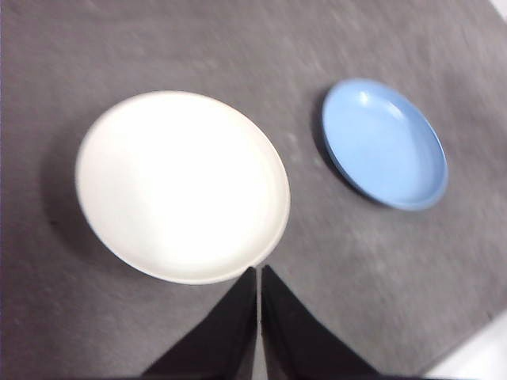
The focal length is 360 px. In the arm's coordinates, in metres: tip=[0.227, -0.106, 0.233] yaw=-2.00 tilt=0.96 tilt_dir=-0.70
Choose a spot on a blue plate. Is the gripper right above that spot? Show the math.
Blue plate: pixel (384, 143)
Spot straight below the gripper: (170, 357)
Error right in the image ≈ 0.265 m
Error up in the image ≈ 0.286 m
Image right, in the arm's axes = (cos(yaw), sin(yaw)) = (cos(-2.00), sin(-2.00)) = (-0.416, -0.909)
Image up, in the arm's axes = (-sin(yaw), cos(yaw)) = (0.909, -0.416)
Move = error right * image right + error up * image up = 0.265 * (-0.416, -0.909) + 0.286 * (0.909, -0.416) = (0.150, -0.360) m
New position = tip + move = (0.227, -0.106) + (0.150, -0.360) = (0.377, -0.466) m
Distance to move = sqrt(0.150^2 + (-0.360)^2) = 0.390 m
Lined up (within 0.02 m)? 0.390 >= 0.02, so no
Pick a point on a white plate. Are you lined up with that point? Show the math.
White plate: pixel (181, 186)
Spot straight below the gripper: (170, 357)
Error right in the image ≈ -0.009 m, ignoring height (the point only appears right of the landing spot because of the viewpoint)
Error up in the image ≈ 0.155 m
Image right, in the arm's axes = (cos(yaw), sin(yaw)) = (cos(-2.00), sin(-2.00)) = (-0.416, -0.909)
Image up, in the arm's axes = (-sin(yaw), cos(yaw)) = (0.909, -0.416)
Move = error right * image right + error up * image up = -0.009 * (-0.416, -0.909) + 0.155 * (0.909, -0.416) = (0.145, -0.056) m
New position = tip + move = (0.227, -0.106) + (0.145, -0.056) = (0.372, -0.162) m
Distance to move = sqrt(0.145^2 + (-0.056)^2) = 0.155 m
Lined up (within 0.02 m)? 0.155 >= 0.02, so no
